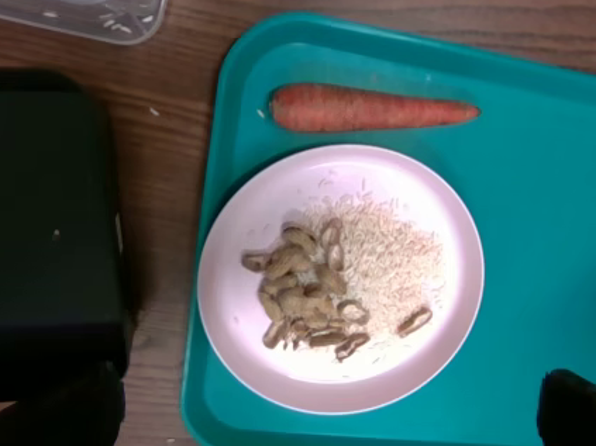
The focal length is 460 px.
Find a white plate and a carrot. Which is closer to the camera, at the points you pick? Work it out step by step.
White plate: at (333, 172), depth ≈ 28.7 cm
Carrot: at (313, 109), depth ≈ 25.8 cm
Compare the depths: 25.8 < 28.7
Answer: carrot
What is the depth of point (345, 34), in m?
0.27
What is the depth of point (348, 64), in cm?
28.0
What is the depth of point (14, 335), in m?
0.29
